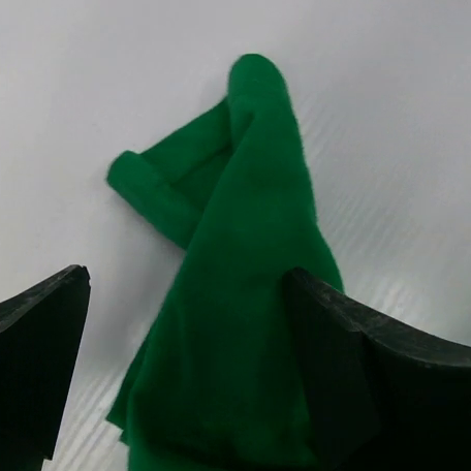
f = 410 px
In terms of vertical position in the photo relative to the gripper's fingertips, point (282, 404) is further down.
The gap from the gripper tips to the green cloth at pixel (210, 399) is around 46 millimetres.
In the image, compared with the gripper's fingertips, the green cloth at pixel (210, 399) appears lower.
